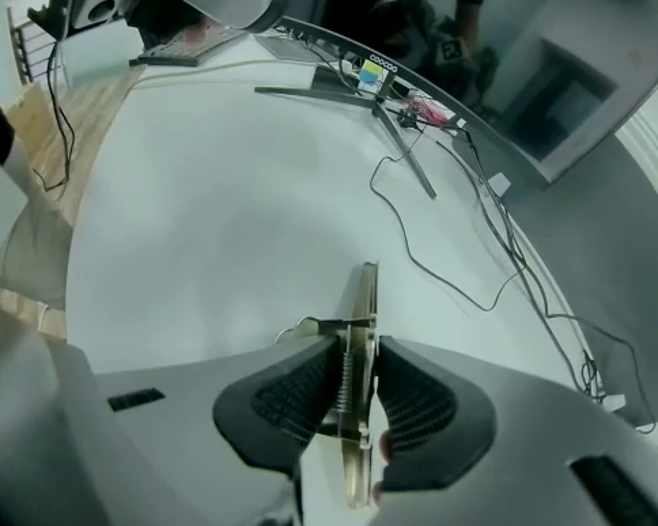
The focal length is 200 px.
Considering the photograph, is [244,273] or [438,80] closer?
[244,273]

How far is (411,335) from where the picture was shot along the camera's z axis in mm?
159

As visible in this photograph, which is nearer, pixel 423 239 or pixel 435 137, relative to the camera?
pixel 423 239

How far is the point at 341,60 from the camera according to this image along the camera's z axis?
246mm

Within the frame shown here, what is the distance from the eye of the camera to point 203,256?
0.476 feet

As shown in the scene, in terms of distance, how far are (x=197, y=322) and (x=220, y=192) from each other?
11.1 centimetres

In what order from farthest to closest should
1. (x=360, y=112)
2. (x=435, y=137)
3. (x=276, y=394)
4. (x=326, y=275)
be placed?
1. (x=435, y=137)
2. (x=360, y=112)
3. (x=326, y=275)
4. (x=276, y=394)

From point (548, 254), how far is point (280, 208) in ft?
1.501

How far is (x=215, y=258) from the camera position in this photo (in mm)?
147

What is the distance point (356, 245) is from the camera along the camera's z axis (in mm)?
185

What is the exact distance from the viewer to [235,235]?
0.520ft

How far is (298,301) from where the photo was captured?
5.90 inches

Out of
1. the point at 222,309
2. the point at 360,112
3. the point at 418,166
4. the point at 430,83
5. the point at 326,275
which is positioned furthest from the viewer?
the point at 360,112

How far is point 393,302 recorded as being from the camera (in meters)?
0.169

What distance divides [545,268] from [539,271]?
2.0cm

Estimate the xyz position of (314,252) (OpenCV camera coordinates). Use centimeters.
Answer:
(-1.2, -0.9, 17.1)

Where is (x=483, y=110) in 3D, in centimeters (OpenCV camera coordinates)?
(20.0, -20.2, 17.9)

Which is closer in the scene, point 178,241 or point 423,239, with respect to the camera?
point 178,241

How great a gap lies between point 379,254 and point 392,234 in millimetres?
32

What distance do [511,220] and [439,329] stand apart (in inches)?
12.48

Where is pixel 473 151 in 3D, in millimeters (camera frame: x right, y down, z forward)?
(204, -158, 220)

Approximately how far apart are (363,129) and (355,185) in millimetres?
148

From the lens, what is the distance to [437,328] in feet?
0.550
